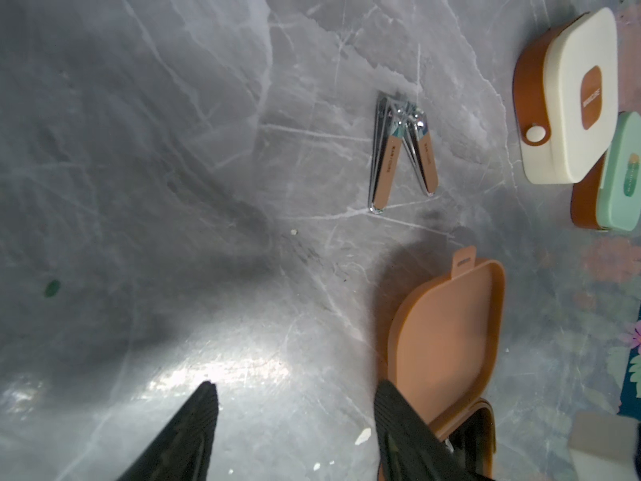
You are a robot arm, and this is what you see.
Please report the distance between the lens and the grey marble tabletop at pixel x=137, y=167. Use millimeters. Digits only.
95
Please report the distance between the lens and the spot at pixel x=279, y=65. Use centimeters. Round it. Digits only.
12
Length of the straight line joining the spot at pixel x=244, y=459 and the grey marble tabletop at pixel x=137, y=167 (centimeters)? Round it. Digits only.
14
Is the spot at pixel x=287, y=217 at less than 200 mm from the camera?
yes
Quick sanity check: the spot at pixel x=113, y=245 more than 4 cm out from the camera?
yes
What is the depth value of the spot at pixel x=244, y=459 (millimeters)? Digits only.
131
